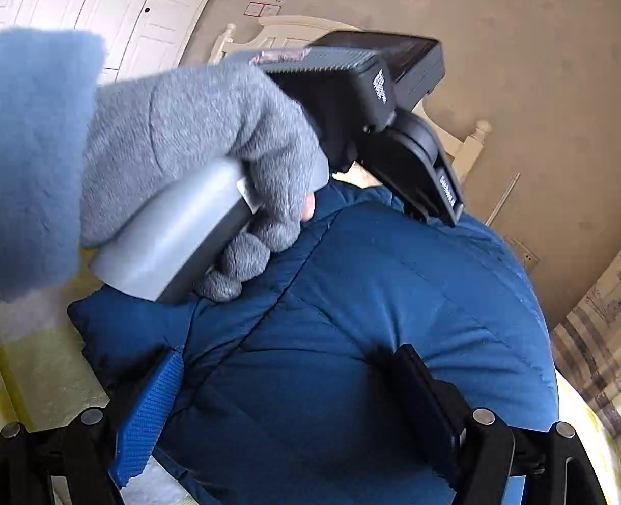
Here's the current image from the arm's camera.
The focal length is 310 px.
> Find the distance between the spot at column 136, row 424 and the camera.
approx. 6.8 cm
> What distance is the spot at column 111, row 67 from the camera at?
approx. 147.6 cm
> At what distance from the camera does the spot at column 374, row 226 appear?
approx. 17.8 cm
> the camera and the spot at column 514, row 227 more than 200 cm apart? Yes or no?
no
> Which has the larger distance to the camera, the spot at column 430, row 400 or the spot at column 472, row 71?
the spot at column 472, row 71
